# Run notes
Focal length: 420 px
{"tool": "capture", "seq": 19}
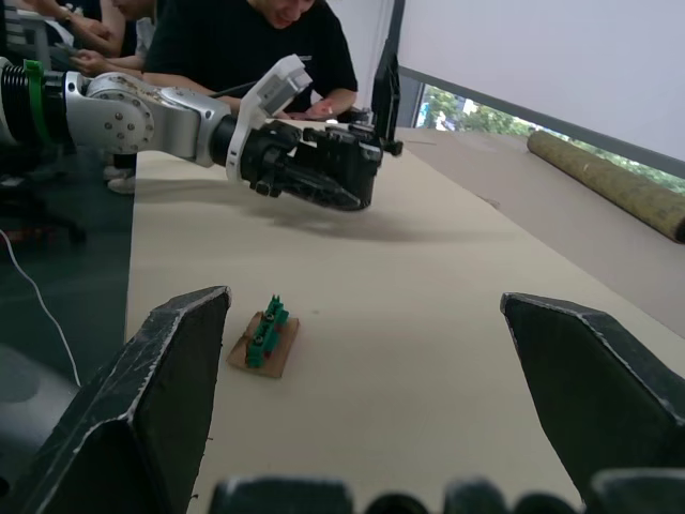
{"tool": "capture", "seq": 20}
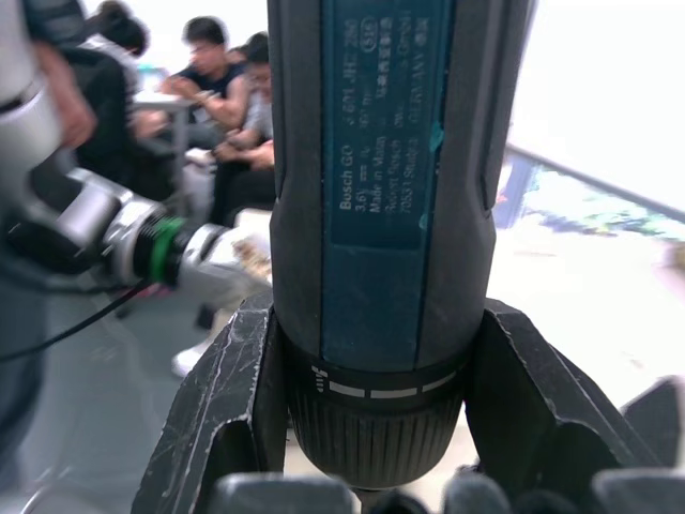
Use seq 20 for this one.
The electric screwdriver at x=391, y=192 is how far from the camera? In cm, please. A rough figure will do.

6

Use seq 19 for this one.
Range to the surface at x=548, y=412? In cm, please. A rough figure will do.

9

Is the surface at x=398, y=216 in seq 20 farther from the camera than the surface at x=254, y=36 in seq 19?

nope

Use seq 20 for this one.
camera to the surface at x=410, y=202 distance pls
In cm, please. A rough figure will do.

6

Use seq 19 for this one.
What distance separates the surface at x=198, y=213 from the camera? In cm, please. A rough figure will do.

37

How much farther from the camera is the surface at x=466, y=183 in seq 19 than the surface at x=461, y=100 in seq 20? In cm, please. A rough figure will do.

50

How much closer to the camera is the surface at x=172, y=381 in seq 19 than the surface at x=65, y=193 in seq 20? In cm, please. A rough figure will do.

22

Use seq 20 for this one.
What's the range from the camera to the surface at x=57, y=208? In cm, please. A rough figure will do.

28

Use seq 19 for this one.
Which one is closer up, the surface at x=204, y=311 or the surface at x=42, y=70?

surface at x=204, y=311

